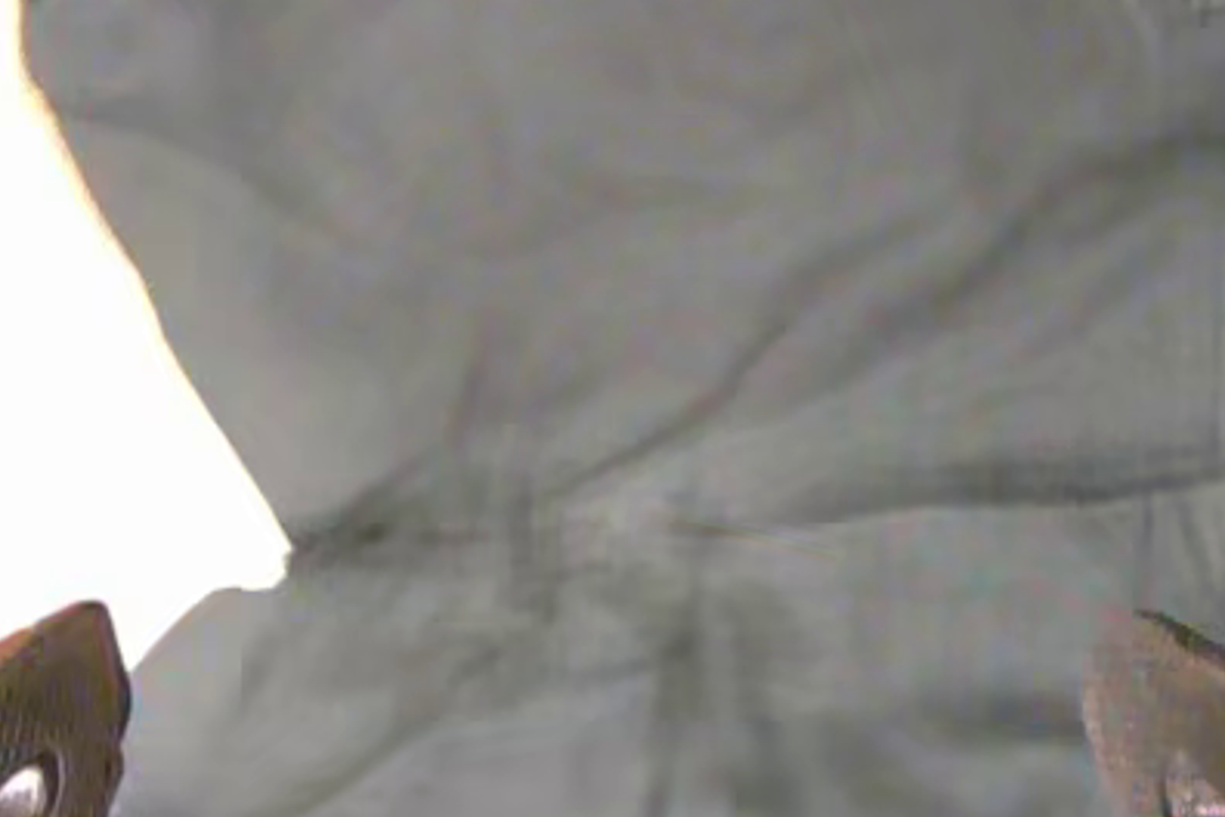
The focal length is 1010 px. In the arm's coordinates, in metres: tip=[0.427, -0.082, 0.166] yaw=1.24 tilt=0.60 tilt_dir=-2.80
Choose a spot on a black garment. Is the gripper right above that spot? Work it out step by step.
Black garment: pixel (750, 122)
Going straight down, the gripper lands at: (898, 438)
Gap right in the image ~ -0.041 m
Gap up in the image ~ 0.084 m
Image right, in the arm's axes = (cos(yaw), sin(yaw)) = (cos(1.24), sin(1.24)) = (0.325, 0.946)
Image up, in the arm's axes = (-sin(yaw), cos(yaw)) = (-0.946, 0.325)
Move = gap right * image right + gap up * image up = -0.041 * (0.325, 0.946) + 0.084 * (-0.946, 0.325) = (-0.093, -0.011) m
Target = tip + move = (0.427, -0.082) + (-0.093, -0.011) = (0.334, -0.093) m
Length of the move = sqrt((-0.093)**2 + (-0.011)**2) = 0.094 m
Lined up (within 0.02 m)? 0.094 >= 0.02, so no
